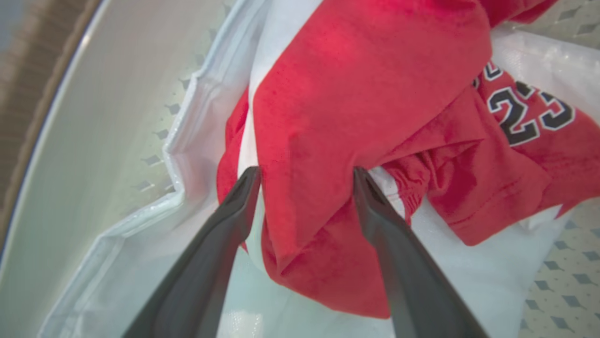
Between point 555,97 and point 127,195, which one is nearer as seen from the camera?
point 555,97

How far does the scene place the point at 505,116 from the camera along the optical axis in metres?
0.12

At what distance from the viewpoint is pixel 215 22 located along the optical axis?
209 millimetres

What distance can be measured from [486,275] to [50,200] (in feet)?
1.27

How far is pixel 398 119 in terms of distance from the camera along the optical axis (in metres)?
0.11

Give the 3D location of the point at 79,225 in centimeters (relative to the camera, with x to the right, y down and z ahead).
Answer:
(-22.3, 6.4, 22.0)

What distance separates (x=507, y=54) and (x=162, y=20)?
0.915ft

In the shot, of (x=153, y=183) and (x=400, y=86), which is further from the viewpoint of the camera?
(x=153, y=183)

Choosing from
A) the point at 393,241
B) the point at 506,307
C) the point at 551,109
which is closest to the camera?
the point at 393,241

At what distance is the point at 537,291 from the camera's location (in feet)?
0.42

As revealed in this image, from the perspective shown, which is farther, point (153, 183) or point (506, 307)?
point (153, 183)

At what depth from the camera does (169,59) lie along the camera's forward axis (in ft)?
0.70

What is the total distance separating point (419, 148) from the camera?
121 millimetres

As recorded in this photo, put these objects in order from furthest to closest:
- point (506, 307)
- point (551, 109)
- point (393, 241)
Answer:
point (506, 307) > point (551, 109) > point (393, 241)

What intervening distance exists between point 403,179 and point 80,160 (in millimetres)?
294

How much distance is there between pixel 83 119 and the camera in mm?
220

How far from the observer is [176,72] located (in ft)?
0.70

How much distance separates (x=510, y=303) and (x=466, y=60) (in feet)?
0.49

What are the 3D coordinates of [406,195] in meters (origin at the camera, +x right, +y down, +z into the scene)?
(0.063, 0.020, 0.136)

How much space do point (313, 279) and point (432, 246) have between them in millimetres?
88

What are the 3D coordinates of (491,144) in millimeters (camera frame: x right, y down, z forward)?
(102, -9, 120)

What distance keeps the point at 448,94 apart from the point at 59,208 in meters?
0.35

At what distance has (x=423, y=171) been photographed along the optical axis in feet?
0.44
